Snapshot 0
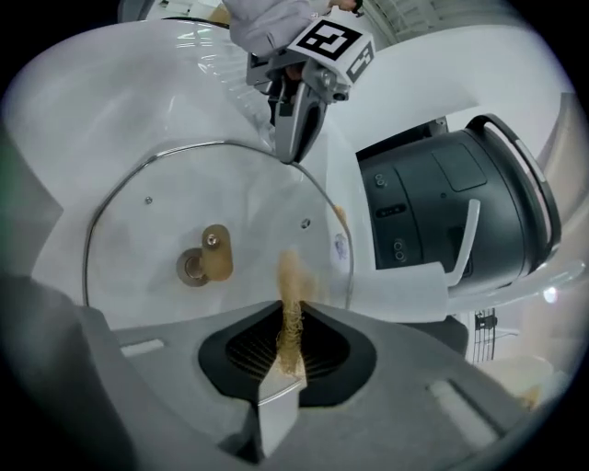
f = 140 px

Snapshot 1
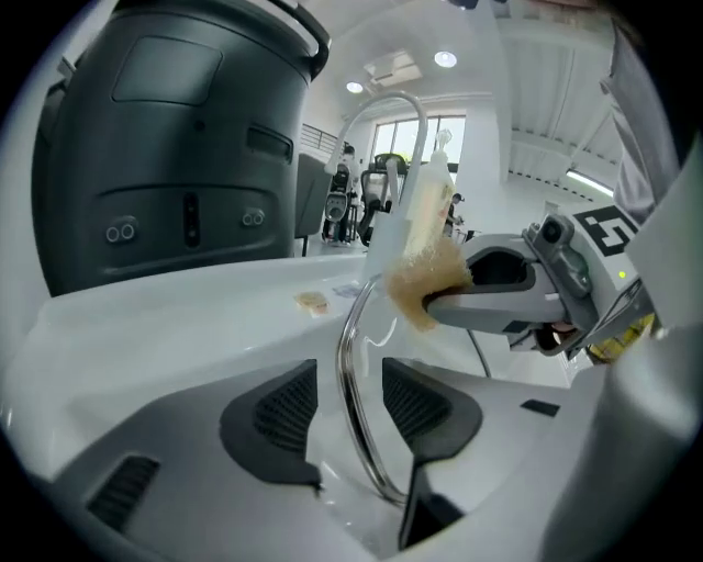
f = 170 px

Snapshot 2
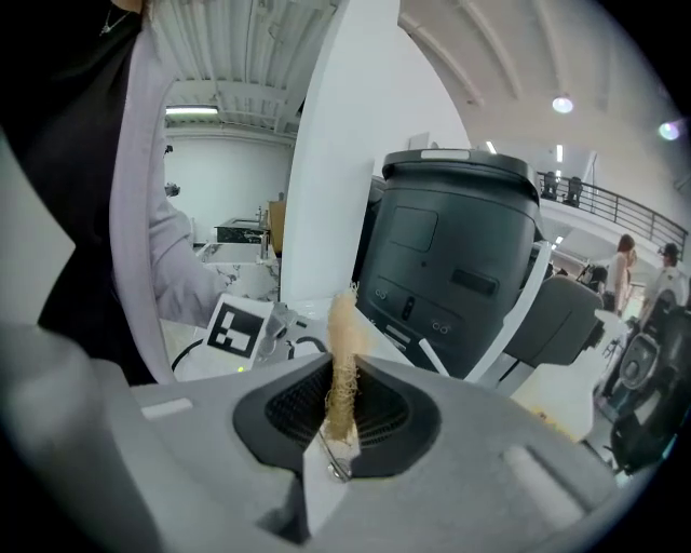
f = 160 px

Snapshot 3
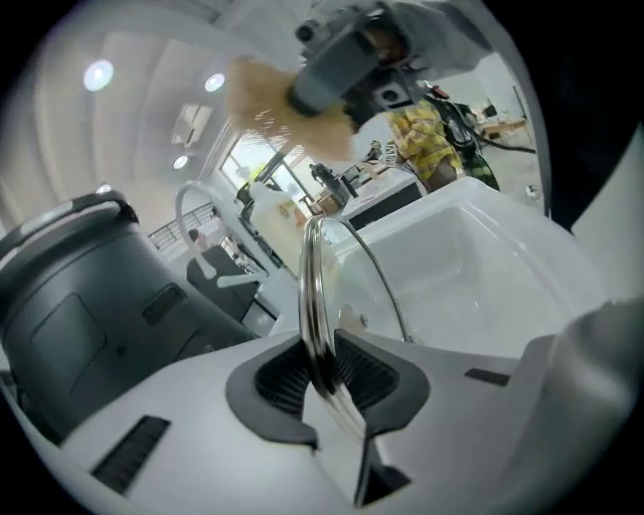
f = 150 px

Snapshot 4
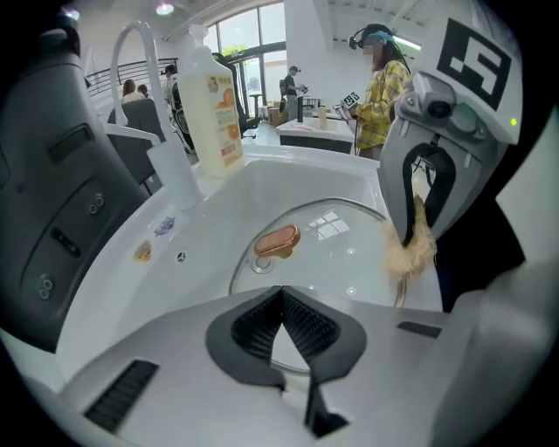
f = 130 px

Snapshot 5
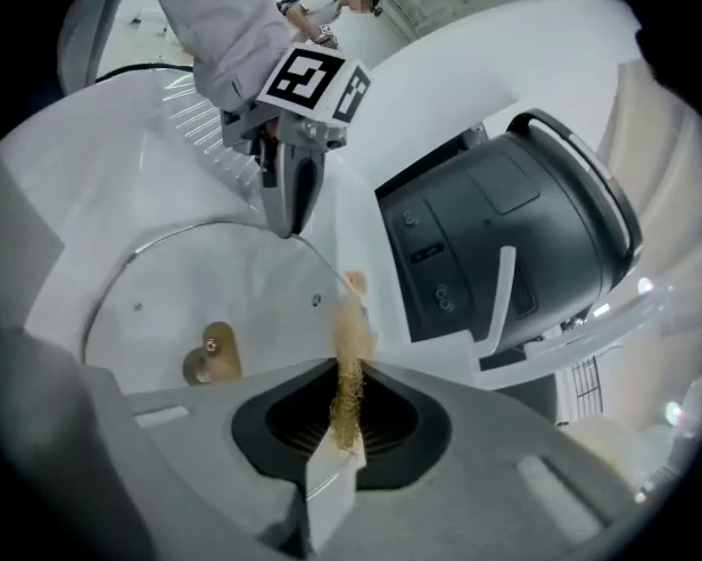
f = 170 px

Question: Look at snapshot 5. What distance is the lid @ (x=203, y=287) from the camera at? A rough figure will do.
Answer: About 196 mm.

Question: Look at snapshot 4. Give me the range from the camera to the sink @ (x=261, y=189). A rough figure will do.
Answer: It's roughly 363 mm from the lens.

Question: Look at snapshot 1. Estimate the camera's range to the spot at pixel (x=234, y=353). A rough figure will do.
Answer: The spot at pixel (x=234, y=353) sits about 106 mm away.

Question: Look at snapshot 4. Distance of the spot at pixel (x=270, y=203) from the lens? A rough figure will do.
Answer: 379 mm or so.

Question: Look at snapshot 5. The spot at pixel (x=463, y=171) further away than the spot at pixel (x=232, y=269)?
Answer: Yes.

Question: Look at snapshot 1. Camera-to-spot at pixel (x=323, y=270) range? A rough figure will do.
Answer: Approximately 241 mm.

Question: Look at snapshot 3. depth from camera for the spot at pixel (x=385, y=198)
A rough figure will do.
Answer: Roughly 684 mm from the viewpoint.

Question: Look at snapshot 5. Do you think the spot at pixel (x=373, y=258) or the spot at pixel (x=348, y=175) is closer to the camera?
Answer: The spot at pixel (x=373, y=258) is closer.

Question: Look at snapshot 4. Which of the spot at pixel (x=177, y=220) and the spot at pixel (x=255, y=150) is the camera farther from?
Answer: The spot at pixel (x=255, y=150) sits farther back.

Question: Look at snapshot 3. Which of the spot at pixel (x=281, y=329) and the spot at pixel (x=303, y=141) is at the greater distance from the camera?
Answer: Probably the spot at pixel (x=281, y=329).

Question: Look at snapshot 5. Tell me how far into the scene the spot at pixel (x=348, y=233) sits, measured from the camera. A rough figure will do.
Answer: Roughly 273 mm.

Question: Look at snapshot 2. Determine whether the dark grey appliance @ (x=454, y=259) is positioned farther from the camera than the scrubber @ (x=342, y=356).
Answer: Yes.

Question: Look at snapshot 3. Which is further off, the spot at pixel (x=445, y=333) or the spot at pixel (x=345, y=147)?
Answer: The spot at pixel (x=445, y=333) is the more distant one.

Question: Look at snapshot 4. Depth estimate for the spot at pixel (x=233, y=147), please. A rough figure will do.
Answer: Somewhere near 254 mm.

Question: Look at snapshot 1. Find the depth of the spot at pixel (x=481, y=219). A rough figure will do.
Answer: 3528 mm, roughly.

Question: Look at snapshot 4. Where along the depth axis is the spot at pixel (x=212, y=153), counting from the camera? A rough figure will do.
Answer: About 230 mm.

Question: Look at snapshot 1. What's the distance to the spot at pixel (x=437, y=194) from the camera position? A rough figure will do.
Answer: Its depth is about 260 mm.

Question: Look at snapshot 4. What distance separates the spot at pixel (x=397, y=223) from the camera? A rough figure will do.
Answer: About 97 mm from the camera.

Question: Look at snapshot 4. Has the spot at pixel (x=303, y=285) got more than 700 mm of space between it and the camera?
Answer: No.

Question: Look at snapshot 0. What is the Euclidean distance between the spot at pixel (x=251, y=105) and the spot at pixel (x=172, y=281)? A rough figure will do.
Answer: I'd say 305 mm.

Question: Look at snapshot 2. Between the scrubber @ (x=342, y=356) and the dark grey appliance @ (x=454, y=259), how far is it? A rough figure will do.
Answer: Roughly 437 mm in a straight line.

